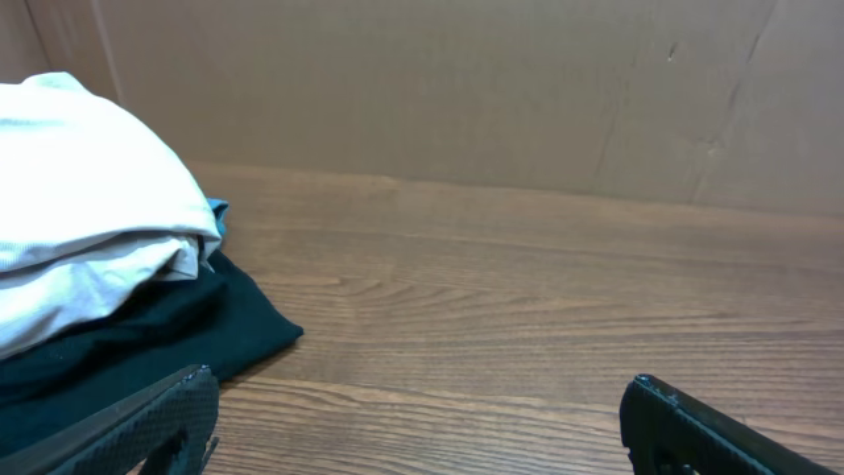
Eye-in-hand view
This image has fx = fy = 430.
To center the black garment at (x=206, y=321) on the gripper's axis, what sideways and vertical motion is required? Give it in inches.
To line the gripper up with the black garment at (x=206, y=321) in its own frame, it should move 5.8 in to the left and 4.2 in down.
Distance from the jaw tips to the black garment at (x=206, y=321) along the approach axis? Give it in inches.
Roughly 6.5 in.
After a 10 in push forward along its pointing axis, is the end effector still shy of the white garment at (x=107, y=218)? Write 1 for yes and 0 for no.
0
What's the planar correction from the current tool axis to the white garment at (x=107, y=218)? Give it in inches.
Go 7.0 in to the left and 0.9 in down.
